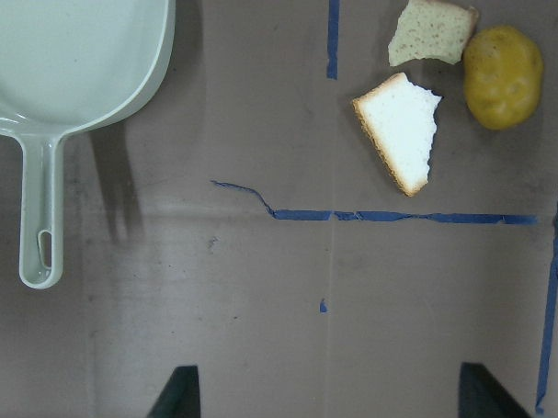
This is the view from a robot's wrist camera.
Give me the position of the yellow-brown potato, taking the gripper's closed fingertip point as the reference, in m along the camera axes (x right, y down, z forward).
(0.171, -0.184, 0.217)
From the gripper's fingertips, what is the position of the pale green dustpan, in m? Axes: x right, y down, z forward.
(-0.227, -0.218, 0.252)
